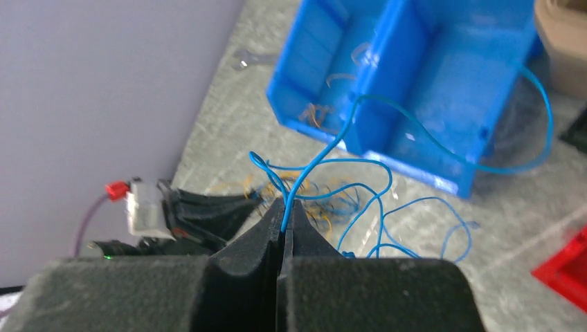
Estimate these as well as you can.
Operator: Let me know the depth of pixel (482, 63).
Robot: ~15.6 inches
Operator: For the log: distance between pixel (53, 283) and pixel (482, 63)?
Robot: ~18.8 inches
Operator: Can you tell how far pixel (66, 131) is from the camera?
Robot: ~23.3 inches
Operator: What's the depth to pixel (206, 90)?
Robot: ~30.5 inches
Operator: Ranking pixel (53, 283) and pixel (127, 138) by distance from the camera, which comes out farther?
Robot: pixel (127, 138)
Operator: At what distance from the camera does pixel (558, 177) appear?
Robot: ~13.3 inches
